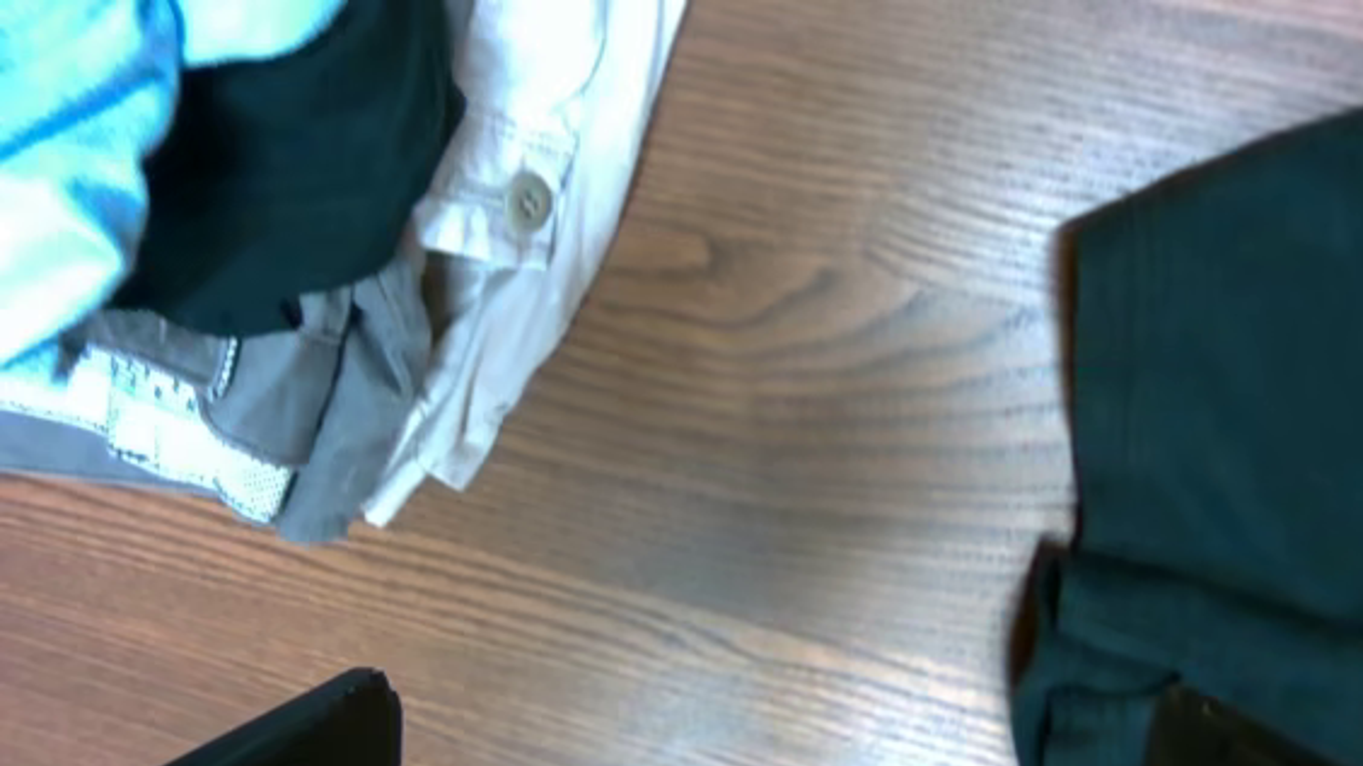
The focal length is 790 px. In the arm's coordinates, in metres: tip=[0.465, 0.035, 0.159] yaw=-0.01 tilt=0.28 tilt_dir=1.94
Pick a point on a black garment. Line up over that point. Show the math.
Black garment: pixel (298, 155)
Spot straight below the gripper: (827, 444)
Error right in the picture ≈ -0.105 m
Error up in the picture ≈ 0.076 m
Picture right, in the arm's axes = (cos(yaw), sin(yaw)) = (cos(-0.01), sin(-0.01)) = (1.000, -0.010)
Picture up, in the arm's axes = (-sin(yaw), cos(yaw)) = (0.010, 1.000)
Move = error right * picture right + error up * picture up = -0.105 * (1.000, -0.010) + 0.076 * (0.010, 1.000) = (-0.104, 0.077) m
Target = tip + move = (0.465, 0.035) + (-0.104, 0.077) = (0.361, 0.112) m
Length of the move = sqrt((-0.104)^2 + 0.077^2) = 0.129 m
Already lined up (within 0.02 m)? 0.129 >= 0.02, so no
